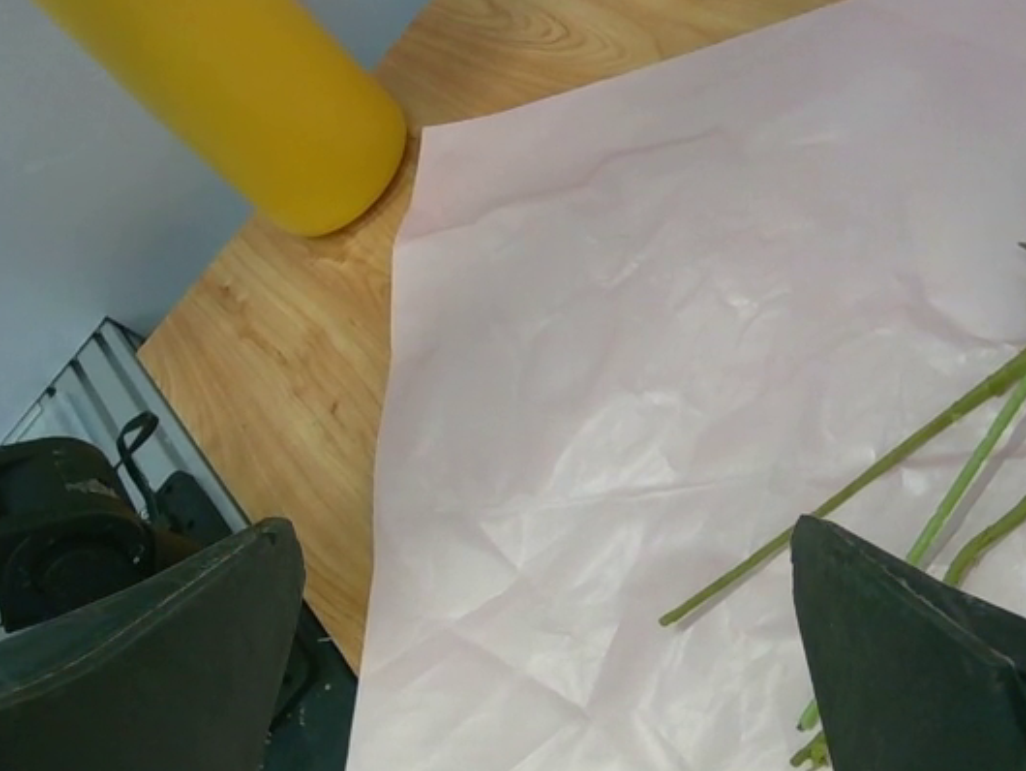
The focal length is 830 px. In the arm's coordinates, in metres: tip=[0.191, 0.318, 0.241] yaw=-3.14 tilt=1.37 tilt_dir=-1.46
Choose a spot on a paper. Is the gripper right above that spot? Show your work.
Paper: at (717, 277)
Spot straight below the gripper: (792, 710)
Offset right in the picture ≈ -0.010 m
Offset up in the picture ≈ 0.209 m
Picture right, in the arm's axes = (cos(yaw), sin(yaw)) = (cos(-3.14), sin(-3.14)) = (-1.000, -0.002)
Picture up, in the arm's axes = (-sin(yaw), cos(yaw)) = (0.002, -1.000)
Move = offset right × picture right + offset up × picture up = -0.010 × (-1.000, -0.002) + 0.209 × (0.002, -1.000) = (0.010, -0.209) m
Target = tip + move = (0.191, 0.318) + (0.010, -0.209) = (0.201, 0.109) m
Distance to move = √(0.010² + (-0.209)²) = 0.209 m
Lined up (within 0.02 m)? 0.209 ≥ 0.02, so no
